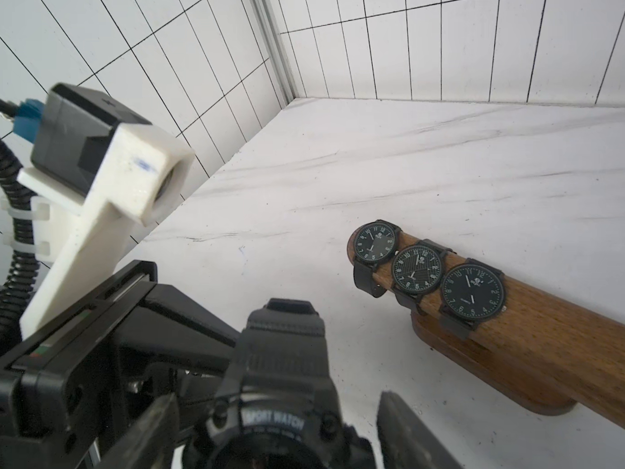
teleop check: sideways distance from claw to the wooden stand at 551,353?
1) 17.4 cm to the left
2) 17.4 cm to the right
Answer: 2)
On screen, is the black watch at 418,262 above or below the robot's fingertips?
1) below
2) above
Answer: 2)
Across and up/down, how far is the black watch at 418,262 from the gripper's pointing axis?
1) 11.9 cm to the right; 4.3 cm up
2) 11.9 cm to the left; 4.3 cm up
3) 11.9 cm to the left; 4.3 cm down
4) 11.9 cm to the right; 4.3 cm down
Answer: 4)
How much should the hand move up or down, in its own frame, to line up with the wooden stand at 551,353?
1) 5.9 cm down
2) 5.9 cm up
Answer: 1)
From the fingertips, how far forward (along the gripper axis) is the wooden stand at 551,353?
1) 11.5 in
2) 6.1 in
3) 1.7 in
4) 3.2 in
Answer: 4)
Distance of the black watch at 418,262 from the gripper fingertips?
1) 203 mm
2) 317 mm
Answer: 1)
